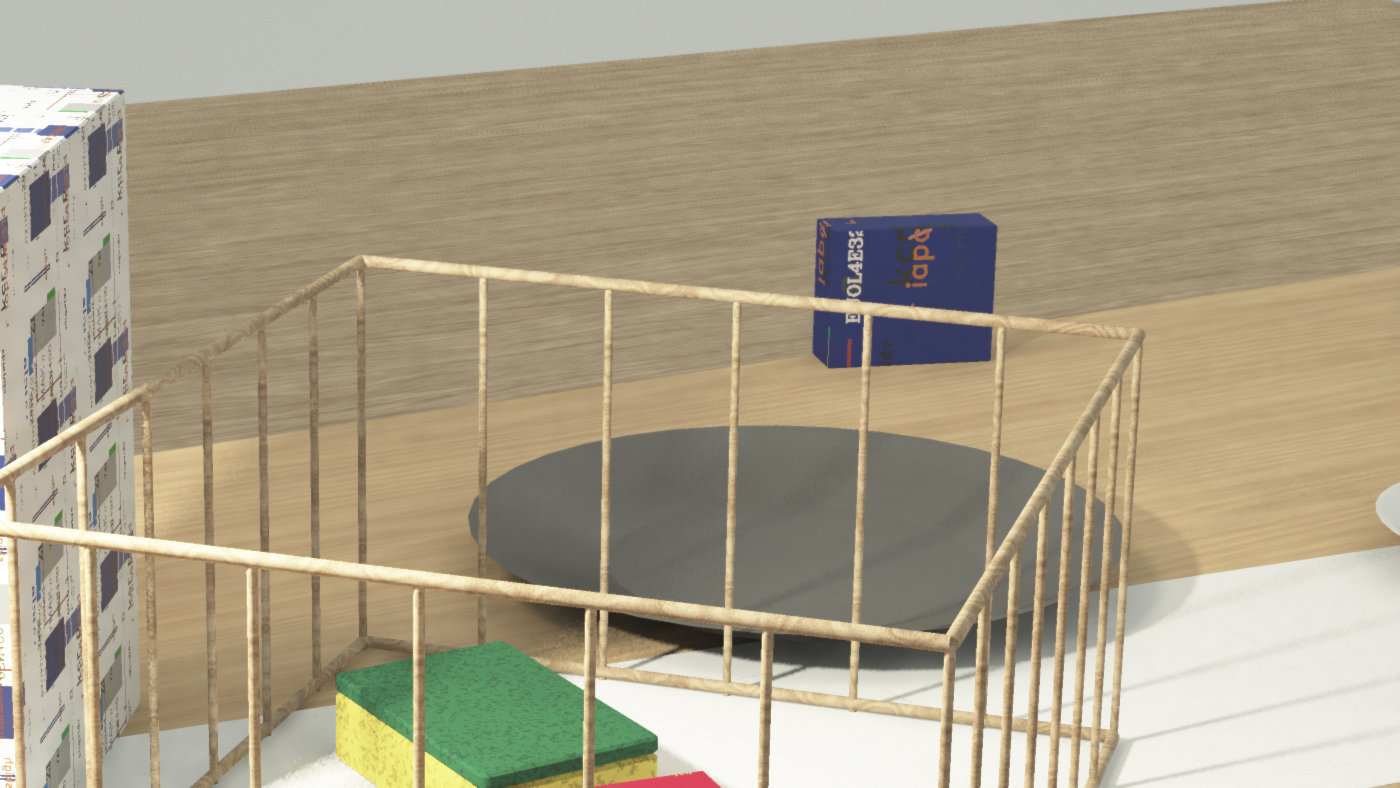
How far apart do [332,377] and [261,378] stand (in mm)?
3044

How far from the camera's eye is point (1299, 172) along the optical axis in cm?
546.8

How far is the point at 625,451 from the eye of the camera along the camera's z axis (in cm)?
141.1

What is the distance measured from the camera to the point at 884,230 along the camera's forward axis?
1.606 metres

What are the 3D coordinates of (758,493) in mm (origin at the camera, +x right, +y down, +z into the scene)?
(25, 43, 1401)

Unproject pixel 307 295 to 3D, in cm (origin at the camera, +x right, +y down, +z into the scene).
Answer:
(-13.7, -3.4, 113.4)

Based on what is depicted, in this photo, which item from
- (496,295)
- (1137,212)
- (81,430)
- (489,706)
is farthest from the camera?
(1137,212)

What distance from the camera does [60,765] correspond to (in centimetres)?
105.5

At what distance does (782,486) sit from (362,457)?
258mm

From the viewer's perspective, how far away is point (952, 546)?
134.7 cm

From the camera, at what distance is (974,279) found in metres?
1.625

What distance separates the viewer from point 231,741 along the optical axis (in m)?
1.138

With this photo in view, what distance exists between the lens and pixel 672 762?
113.0 centimetres

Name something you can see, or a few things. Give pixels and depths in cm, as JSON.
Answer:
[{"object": "box", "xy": [904, 276], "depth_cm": 161.5}, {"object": "sponge", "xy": [483, 725], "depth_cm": 107.4}]

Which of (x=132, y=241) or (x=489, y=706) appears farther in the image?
(x=132, y=241)

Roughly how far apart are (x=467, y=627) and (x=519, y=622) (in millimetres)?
21

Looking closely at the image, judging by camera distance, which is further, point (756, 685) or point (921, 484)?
point (921, 484)

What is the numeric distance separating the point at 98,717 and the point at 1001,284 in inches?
151.26
